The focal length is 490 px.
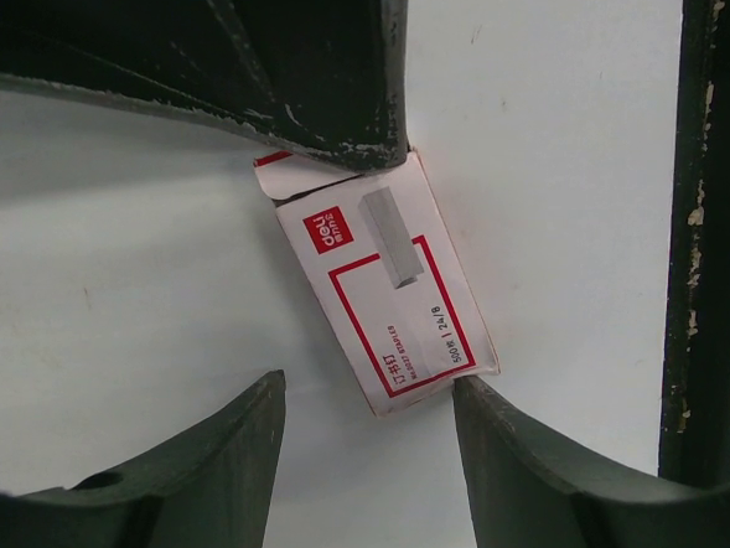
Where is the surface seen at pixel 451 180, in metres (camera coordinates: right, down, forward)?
(0.025, -0.027, 0.139)

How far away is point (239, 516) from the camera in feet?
0.320

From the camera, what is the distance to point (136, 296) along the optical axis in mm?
156

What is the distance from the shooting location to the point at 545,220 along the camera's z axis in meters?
0.143

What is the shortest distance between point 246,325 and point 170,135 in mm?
62

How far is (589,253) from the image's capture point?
0.147 meters

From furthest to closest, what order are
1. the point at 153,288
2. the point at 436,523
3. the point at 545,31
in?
the point at 436,523, the point at 153,288, the point at 545,31

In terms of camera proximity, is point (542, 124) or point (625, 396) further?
point (625, 396)

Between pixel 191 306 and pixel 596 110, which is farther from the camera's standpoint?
pixel 191 306

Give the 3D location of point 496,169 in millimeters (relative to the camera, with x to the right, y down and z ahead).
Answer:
(38, -30, 138)

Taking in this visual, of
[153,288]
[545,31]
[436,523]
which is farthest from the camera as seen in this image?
[436,523]

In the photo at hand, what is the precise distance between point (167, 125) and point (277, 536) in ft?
0.528

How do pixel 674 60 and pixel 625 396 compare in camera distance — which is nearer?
pixel 674 60

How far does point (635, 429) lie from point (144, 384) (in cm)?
17.5

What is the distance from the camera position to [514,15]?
4.87 inches

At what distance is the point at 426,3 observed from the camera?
123 millimetres

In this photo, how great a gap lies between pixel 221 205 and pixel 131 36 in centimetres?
8.4

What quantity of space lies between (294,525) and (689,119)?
0.196 meters

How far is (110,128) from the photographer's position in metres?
0.135

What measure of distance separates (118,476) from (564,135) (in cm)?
13.1

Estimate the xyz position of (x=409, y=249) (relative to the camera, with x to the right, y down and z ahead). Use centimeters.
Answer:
(1.3, -0.7, 13.7)

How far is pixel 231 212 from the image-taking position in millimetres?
145

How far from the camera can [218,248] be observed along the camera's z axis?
149mm
